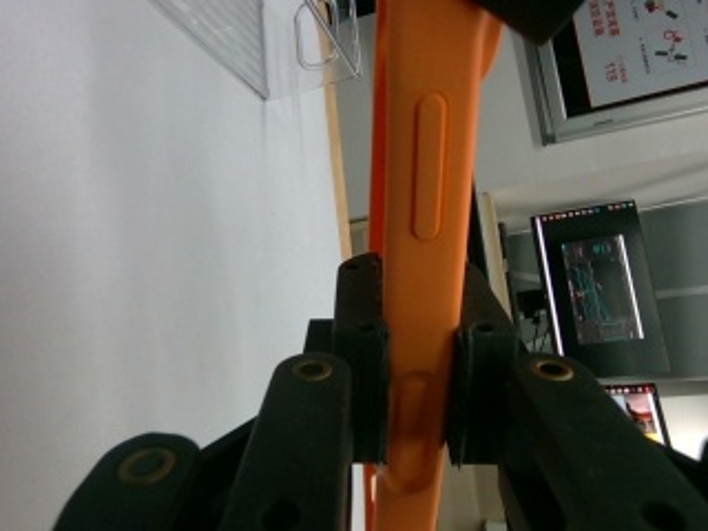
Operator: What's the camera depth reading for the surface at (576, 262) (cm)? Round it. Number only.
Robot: 174
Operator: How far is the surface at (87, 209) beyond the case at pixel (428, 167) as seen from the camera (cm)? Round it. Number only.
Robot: 12
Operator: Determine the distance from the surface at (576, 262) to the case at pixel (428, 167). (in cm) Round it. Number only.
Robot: 185
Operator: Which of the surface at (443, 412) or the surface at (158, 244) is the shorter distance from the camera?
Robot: surface at (443, 412)
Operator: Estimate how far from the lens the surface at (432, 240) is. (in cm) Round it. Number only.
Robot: 7
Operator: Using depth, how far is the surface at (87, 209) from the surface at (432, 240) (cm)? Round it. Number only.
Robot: 17
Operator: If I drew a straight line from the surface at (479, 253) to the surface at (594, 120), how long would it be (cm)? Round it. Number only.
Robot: 60
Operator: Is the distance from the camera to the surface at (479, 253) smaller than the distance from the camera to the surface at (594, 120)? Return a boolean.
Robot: True
